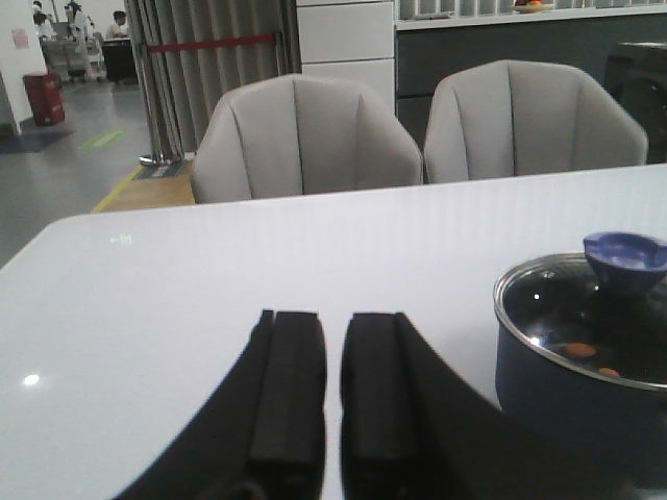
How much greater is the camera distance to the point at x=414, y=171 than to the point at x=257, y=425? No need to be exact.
Along the optical axis, the point at x=414, y=171 lies beyond the point at x=257, y=425 by 99 cm.
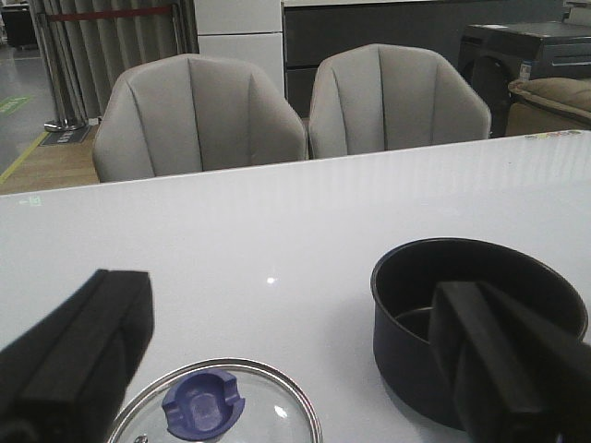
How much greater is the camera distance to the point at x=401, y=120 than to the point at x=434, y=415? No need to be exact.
Along the optical axis, the point at x=401, y=120 lies beyond the point at x=434, y=415 by 86 cm.
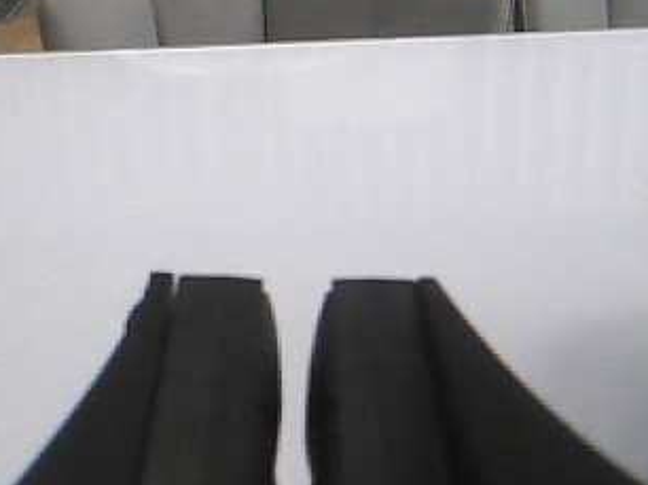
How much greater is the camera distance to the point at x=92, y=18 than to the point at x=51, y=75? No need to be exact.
Along the optical axis, the point at x=92, y=18 lies beyond the point at x=51, y=75 by 22 cm.
